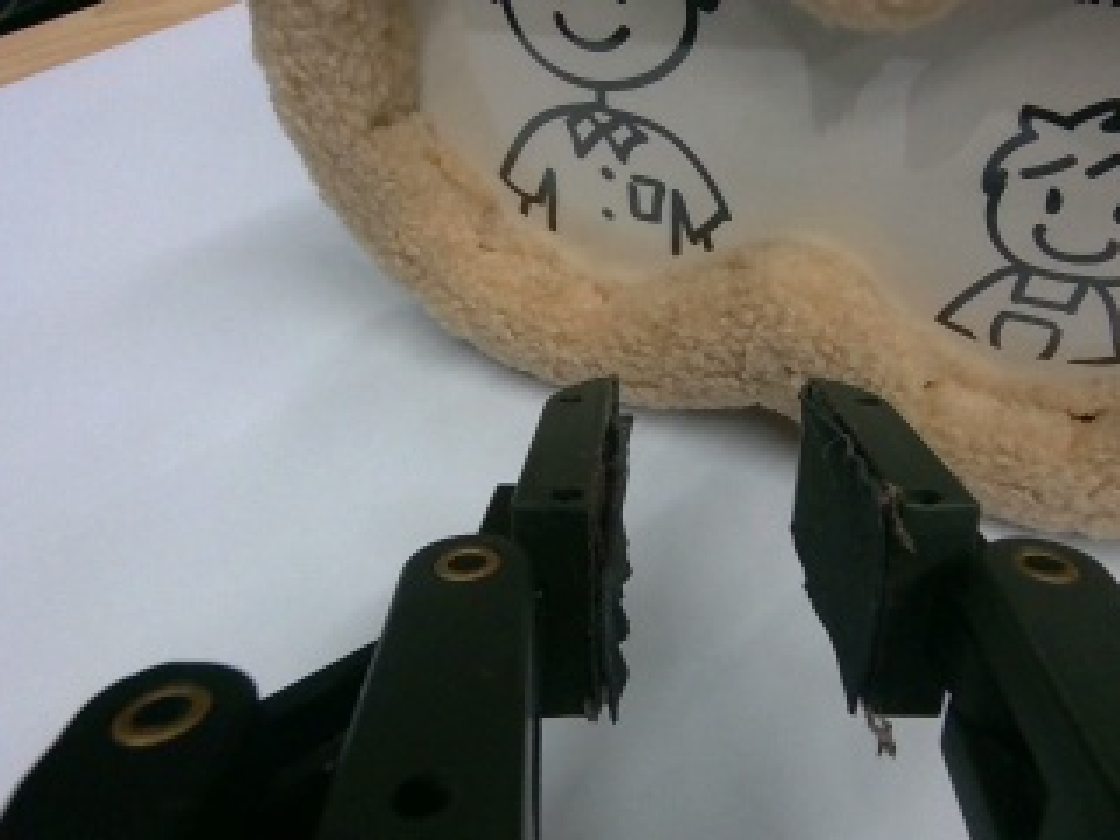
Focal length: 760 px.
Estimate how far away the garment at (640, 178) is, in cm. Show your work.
Physical size ≈ 4.0 cm
Edges: (509, 152), (718, 194)
Size in the image = √((718 − 509)² + (194 − 152)²) = 213 px
Depth = focal length × physical size / size in the image = 760 × 4.0 / 213 = 14.3 cm
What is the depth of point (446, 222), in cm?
14.9
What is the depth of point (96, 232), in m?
0.218
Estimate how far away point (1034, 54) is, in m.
0.110
